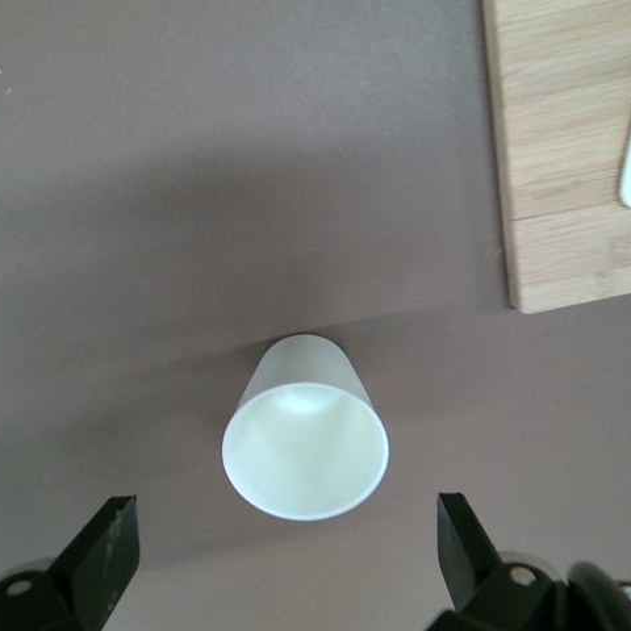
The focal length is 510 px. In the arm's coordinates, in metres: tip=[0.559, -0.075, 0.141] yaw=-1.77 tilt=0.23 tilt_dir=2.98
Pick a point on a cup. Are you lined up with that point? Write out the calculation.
Cup: at (305, 446)
Spot straight below the gripper: (296, 353)
Offset right in the image: about 0.004 m
Offset up in the image: about -0.058 m
Image right, in the arm's axes = (cos(yaw), sin(yaw)) = (cos(-1.77), sin(-1.77)) = (-0.198, -0.980)
Image up, in the arm's axes = (-sin(yaw), cos(yaw)) = (0.980, -0.198)
Move = offset right * image right + offset up * image up = 0.004 * (-0.198, -0.980) + (-0.058) * (0.980, -0.198) = (-0.058, 0.008) m
Target = tip + move = (0.559, -0.075) + (-0.058, 0.008) = (0.501, -0.067) m
Length of the move = sqrt((-0.058)^2 + 0.008^2) = 0.059 m
Lined up (within 0.02 m)? 0.059 >= 0.02, so no
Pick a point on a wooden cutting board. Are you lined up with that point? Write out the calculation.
Wooden cutting board: at (568, 59)
Spot straight below the gripper: (296, 353)
Offset right in the image: about 0.133 m
Offset up in the image: about 0.144 m
Image right, in the arm's axes = (cos(yaw), sin(yaw)) = (cos(-1.77), sin(-1.77)) = (-0.198, -0.980)
Image up, in the arm's axes = (-sin(yaw), cos(yaw)) = (0.980, -0.198)
Move = offset right * image right + offset up * image up = 0.133 * (-0.198, -0.980) + 0.144 * (0.980, -0.198) = (0.115, -0.159) m
Target = tip + move = (0.559, -0.075) + (0.115, -0.159) = (0.674, -0.234) m
Length of the move = sqrt(0.115^2 + (-0.159)^2) = 0.196 m
Lined up (within 0.02 m)? 0.196 >= 0.02, so no
